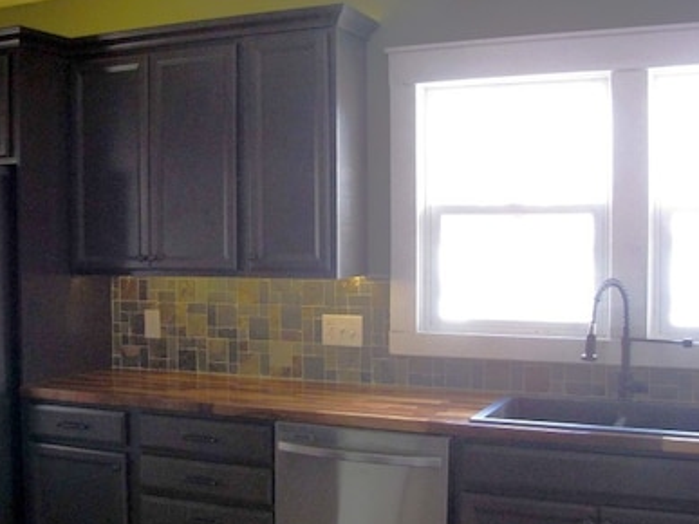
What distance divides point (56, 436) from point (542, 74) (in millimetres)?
2197

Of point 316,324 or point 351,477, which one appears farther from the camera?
point 316,324

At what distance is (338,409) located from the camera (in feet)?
10.1

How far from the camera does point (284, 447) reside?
308 centimetres

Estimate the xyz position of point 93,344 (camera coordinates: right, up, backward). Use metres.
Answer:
(-1.08, -0.35, -3.88)

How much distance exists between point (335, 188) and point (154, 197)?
29.3 inches

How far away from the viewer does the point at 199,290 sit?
386 centimetres

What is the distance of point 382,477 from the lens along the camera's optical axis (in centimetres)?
296

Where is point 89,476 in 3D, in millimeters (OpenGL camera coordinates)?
(-961, -792, -3397)

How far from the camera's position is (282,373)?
372 cm

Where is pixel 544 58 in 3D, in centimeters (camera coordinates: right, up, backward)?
(67, 70, -333)

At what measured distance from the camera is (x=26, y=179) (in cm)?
350

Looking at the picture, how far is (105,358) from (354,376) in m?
1.12

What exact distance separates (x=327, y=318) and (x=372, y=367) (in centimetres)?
26

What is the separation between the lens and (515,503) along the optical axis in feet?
9.32

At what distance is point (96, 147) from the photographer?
12.0 feet

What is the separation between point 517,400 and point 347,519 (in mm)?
734

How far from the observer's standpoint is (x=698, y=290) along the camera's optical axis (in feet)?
10.6

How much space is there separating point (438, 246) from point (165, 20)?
1497 millimetres

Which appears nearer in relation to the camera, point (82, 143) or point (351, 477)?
point (351, 477)
